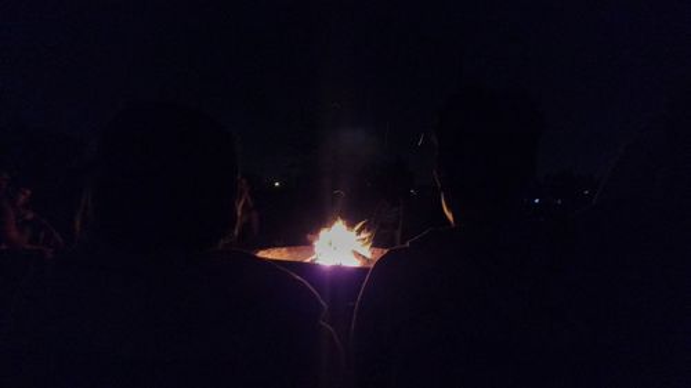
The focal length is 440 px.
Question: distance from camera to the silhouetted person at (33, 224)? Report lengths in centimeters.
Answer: approx. 431.3 cm

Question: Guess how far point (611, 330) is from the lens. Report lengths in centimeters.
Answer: approx. 167.1 cm

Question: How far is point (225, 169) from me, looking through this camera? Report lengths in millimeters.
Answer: approx. 1849 mm

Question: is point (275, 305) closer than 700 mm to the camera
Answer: no

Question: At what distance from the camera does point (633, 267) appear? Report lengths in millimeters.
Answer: approx. 1683 mm

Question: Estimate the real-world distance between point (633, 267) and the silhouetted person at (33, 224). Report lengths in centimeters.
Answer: approx. 492.5 cm

